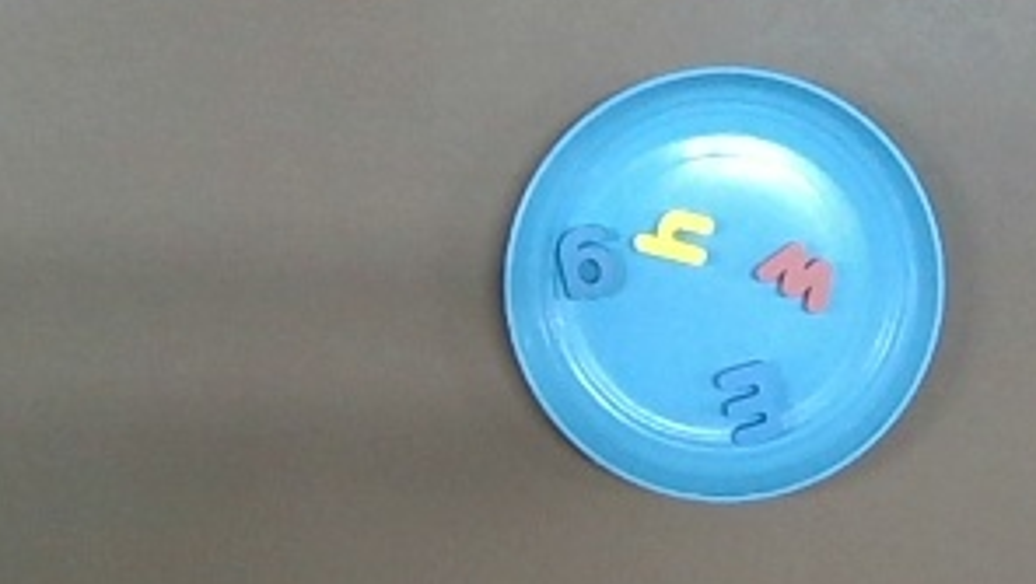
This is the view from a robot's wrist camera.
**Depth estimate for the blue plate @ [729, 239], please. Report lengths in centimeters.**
About 62.5 cm

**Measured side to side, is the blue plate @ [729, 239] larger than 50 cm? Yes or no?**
No

